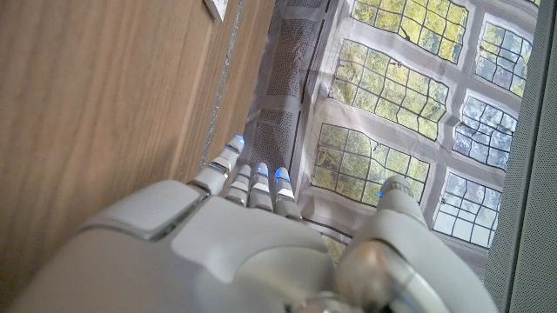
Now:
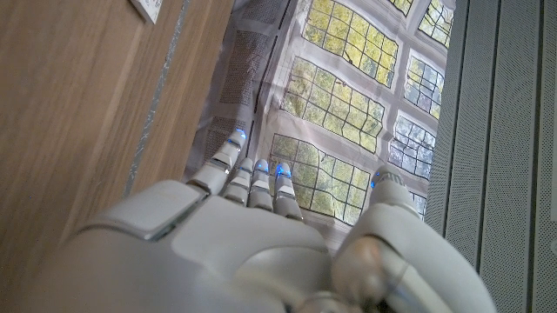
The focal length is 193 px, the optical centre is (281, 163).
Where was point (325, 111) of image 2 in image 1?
[378, 96]
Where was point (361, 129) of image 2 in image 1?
[419, 115]
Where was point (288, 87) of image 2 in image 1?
[337, 73]
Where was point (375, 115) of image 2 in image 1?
[437, 97]
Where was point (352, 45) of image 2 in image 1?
[410, 19]
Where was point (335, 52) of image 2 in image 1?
[389, 29]
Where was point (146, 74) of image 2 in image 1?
[213, 71]
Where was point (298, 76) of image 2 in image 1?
[347, 60]
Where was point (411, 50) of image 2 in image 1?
[486, 15]
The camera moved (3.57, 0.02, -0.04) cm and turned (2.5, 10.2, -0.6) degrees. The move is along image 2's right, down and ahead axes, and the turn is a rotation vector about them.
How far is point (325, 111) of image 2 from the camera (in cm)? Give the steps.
Match in image 1: (378, 96)
Lens distortion: small, but non-square pixels can throw off triangulation
Depth ≈ 56.8 cm
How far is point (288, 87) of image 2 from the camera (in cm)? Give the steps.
Match in image 1: (337, 73)
Lens distortion: small, but non-square pixels can throw off triangulation
Depth ≈ 53.9 cm
